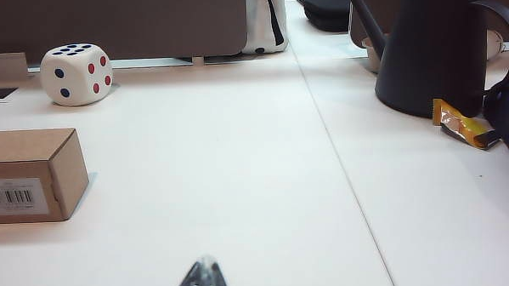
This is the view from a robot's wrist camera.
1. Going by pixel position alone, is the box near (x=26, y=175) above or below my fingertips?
above
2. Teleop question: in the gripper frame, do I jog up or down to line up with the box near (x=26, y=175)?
down
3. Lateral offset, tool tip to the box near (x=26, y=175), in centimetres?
18.9 cm left
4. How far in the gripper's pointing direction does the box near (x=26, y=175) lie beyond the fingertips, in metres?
0.202 m
